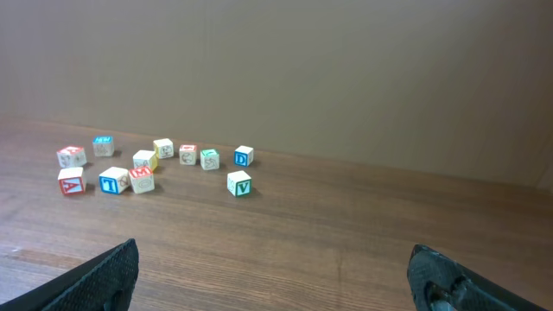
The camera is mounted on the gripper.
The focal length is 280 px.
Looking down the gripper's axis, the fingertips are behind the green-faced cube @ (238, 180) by 324mm.
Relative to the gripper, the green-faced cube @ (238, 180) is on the left.
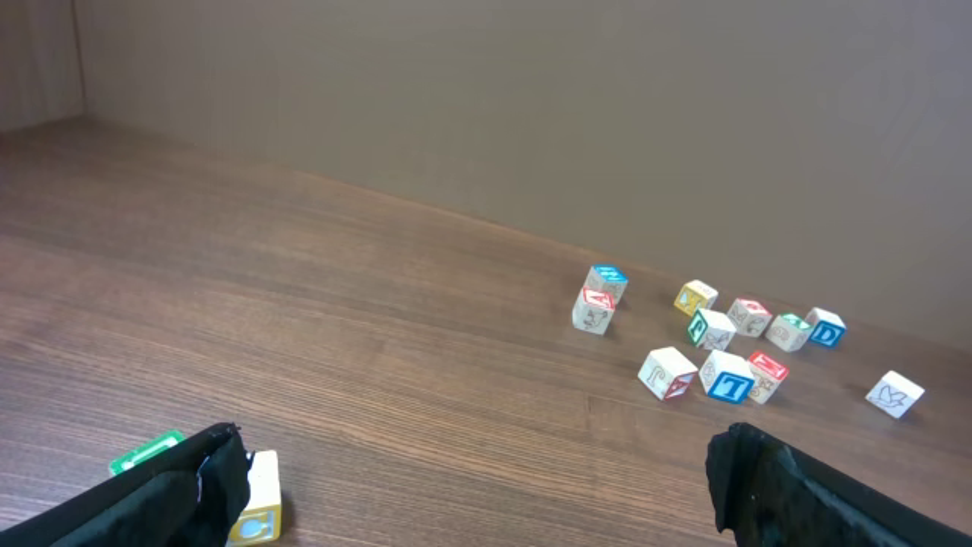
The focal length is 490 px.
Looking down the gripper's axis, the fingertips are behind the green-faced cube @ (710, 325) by 334mm.
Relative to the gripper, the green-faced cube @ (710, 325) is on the right.
